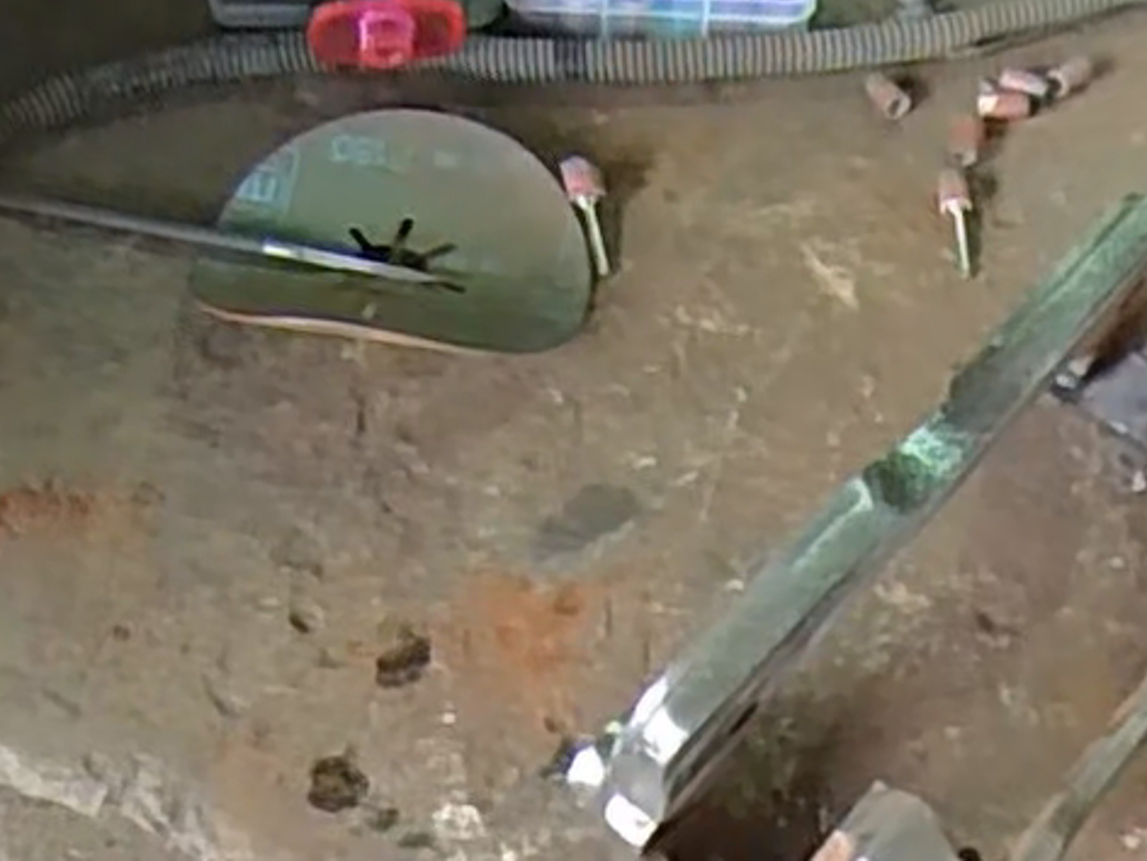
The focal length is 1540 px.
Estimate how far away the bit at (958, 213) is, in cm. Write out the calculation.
Endpoints: (947, 168), (968, 277)
True size ≈ 3.1 cm
Size in the image = √((968 - 947)² + (277 - 168)²) = 111 px
Depth = focal length × true size / size in the image = 1540 × 3.1 / 111 = 43.0 cm
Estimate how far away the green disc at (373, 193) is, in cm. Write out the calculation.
Endpoints: (215, 224), (597, 276)
True size ≈ 11.0 cm
Size in the image = √((597 - 215)² + (276 - 224)²) = 386 px
Depth = focal length × true size / size in the image = 1540 × 11.0 / 386 = 43.9 cm
